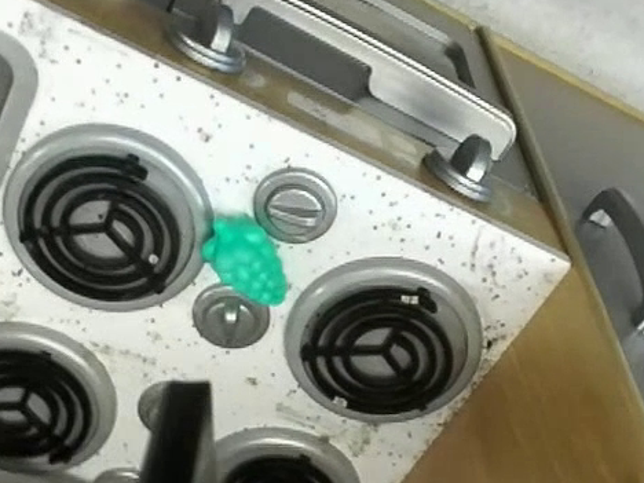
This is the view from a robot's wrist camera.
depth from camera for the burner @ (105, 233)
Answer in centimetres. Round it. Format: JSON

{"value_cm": 65}

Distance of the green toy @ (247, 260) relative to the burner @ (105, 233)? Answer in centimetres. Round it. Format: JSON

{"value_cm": 10}

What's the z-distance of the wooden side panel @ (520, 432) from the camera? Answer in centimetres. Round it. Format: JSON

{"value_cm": 64}

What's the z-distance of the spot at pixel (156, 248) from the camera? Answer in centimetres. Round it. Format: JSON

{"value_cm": 66}

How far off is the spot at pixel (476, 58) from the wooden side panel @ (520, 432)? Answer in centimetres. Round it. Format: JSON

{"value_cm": 47}

